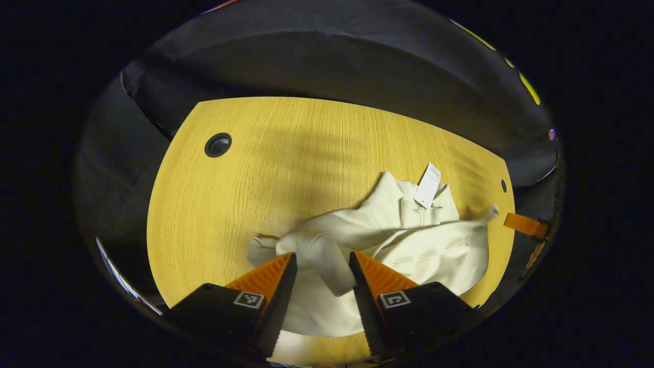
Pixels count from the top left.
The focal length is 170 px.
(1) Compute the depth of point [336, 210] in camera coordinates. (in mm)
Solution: It's about 207 mm away.
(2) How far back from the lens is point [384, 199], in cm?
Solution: Somewhere near 20.8 cm.
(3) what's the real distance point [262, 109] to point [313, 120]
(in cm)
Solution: Looks like 10.0 cm.
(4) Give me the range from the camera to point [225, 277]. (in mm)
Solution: Depth: 161 mm.
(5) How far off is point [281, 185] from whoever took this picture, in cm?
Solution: 21.1 cm.
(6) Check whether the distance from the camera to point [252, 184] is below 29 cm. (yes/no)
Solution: yes
